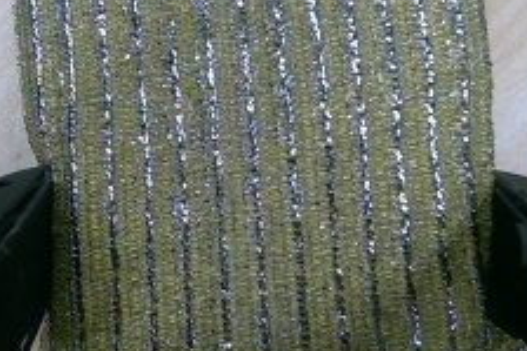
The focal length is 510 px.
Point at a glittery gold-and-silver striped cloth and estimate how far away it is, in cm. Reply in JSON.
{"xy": [252, 31], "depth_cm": 9.1}
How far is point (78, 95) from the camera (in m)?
0.091
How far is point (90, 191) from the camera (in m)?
0.090
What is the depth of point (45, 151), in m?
0.091
